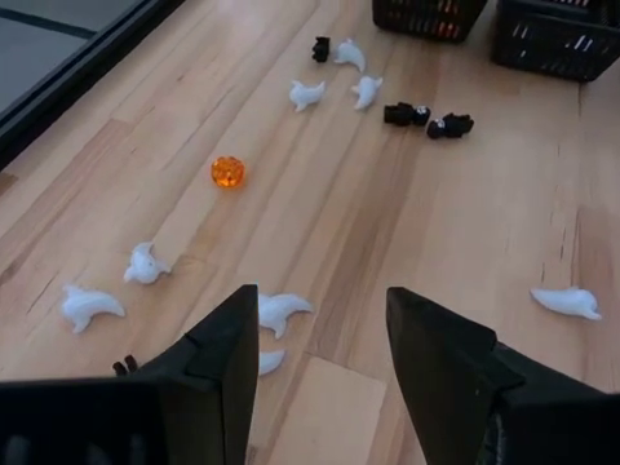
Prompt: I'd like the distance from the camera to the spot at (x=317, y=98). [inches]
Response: 13.4 in

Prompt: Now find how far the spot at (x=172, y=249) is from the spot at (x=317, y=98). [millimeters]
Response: 171 mm

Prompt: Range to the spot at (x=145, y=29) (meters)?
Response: 0.393 m

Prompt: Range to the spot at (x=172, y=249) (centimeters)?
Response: 25.7 cm

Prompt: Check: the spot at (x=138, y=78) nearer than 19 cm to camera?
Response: nope

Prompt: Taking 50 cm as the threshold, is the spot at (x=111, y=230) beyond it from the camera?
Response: nope

